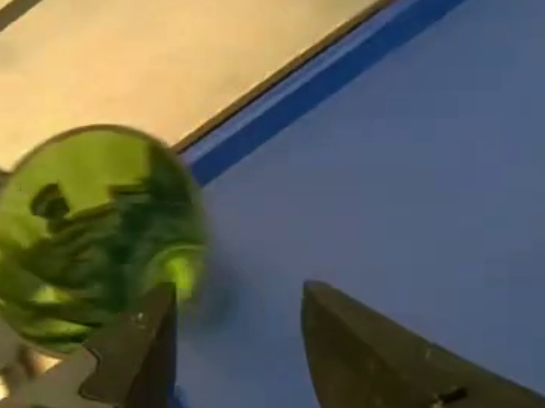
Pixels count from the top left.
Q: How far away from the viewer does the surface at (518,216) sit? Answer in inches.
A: 13.1 inches
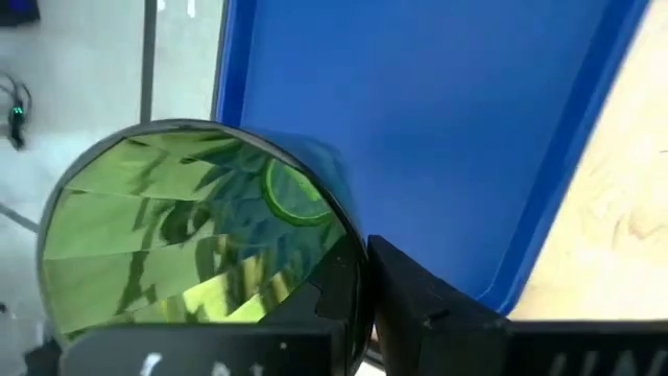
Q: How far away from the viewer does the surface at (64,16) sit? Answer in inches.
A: 68.5 inches
